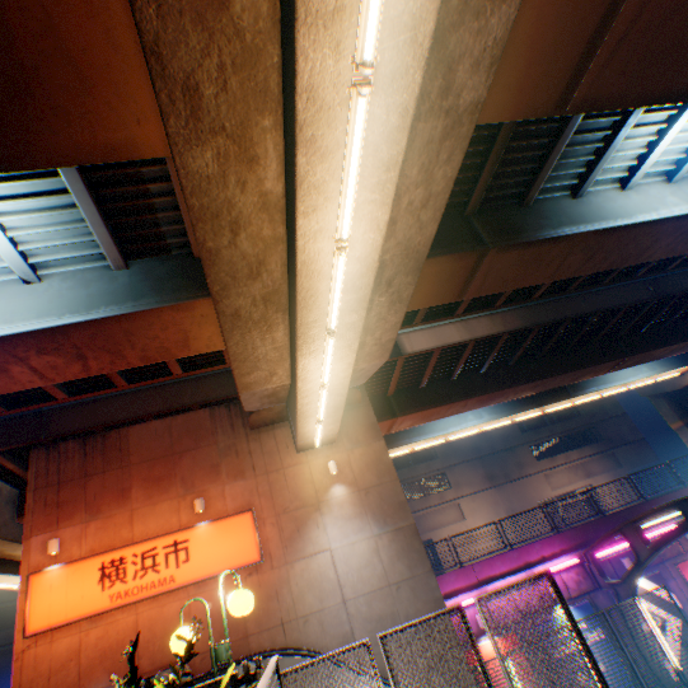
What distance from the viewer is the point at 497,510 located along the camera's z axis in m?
38.9

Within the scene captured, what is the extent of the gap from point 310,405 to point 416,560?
654 cm

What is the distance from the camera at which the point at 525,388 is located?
2235cm

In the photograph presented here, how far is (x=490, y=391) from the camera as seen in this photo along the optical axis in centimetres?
2112

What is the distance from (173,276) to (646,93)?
10.1 m

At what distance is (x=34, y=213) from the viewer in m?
7.57

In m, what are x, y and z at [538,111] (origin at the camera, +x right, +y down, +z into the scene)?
(3.47, -4.16, 7.41)

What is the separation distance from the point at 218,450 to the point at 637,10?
598 inches

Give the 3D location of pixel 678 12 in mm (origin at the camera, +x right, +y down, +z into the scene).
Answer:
(5323, -5287, 6667)

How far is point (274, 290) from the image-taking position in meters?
7.92

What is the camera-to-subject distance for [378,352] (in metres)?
11.5

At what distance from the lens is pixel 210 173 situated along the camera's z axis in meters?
5.51

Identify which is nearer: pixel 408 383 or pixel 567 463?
pixel 408 383

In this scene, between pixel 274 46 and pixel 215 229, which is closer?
pixel 274 46

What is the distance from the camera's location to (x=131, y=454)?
46.7 feet

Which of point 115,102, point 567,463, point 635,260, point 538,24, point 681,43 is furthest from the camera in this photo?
point 567,463

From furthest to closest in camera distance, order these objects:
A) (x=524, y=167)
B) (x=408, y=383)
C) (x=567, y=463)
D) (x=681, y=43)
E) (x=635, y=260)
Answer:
(x=567, y=463) → (x=408, y=383) → (x=635, y=260) → (x=524, y=167) → (x=681, y=43)

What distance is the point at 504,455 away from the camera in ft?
138

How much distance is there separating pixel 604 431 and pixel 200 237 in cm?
5002

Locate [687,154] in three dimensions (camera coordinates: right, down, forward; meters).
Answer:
(9.96, -5.49, 12.13)

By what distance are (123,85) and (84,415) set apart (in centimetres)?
1337

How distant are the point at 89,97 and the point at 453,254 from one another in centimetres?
791

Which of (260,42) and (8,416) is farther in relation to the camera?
(8,416)
